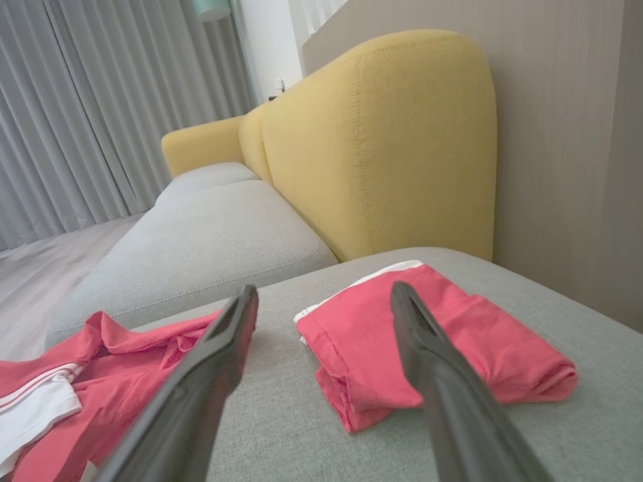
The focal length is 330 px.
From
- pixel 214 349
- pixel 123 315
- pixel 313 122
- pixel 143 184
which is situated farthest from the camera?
pixel 143 184

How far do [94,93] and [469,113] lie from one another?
358.7 cm

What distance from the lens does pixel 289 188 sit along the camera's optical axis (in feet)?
3.824

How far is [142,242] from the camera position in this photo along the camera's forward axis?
845mm

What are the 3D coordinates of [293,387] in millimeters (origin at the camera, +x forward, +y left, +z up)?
(257, 22, -118)

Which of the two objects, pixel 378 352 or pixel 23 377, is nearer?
pixel 378 352

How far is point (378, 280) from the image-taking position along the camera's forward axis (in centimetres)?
32.4

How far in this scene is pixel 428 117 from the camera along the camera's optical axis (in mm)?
574

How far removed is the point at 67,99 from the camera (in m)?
3.010

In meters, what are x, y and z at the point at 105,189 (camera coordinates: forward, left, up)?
(3.286, 2.145, 0.508)

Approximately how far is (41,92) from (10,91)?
0.249 meters

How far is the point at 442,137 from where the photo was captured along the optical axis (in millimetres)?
590

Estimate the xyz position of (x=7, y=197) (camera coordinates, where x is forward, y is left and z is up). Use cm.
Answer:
(303.8, 295.5, 41.3)

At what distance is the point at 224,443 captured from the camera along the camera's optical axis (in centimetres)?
21.7

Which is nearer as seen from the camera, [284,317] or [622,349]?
[622,349]

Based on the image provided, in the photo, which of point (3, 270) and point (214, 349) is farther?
point (3, 270)

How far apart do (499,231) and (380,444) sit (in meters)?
0.638

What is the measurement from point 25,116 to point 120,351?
12.505 feet

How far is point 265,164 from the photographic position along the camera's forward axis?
1675 mm

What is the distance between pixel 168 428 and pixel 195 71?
379.9cm

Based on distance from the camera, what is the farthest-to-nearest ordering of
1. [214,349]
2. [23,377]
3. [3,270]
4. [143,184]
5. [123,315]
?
[143,184]
[3,270]
[123,315]
[23,377]
[214,349]

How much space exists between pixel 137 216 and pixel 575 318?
364.7cm

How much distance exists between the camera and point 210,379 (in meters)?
0.072
